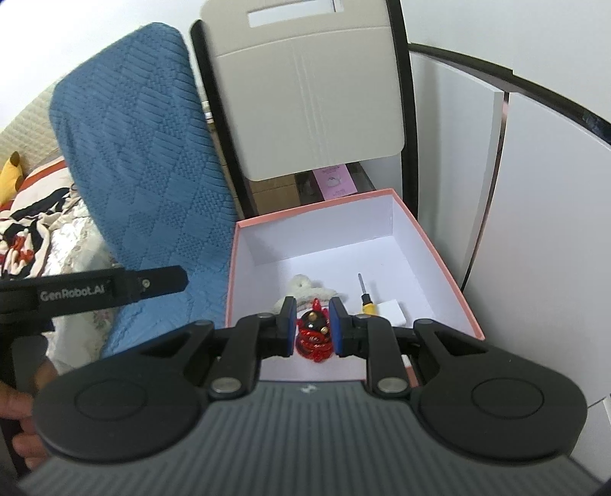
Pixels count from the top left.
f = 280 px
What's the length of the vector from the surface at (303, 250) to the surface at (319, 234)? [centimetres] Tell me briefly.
5 cm

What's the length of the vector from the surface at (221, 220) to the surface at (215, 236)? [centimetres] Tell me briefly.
4 cm

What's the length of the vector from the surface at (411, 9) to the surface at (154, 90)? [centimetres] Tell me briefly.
51 cm

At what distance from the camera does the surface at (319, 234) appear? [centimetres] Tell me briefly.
55 cm from the camera.

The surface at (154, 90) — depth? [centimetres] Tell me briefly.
About 37 cm.

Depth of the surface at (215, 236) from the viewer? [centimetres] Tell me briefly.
Maybe 54 cm.

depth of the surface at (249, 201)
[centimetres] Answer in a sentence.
It's about 50 cm away.

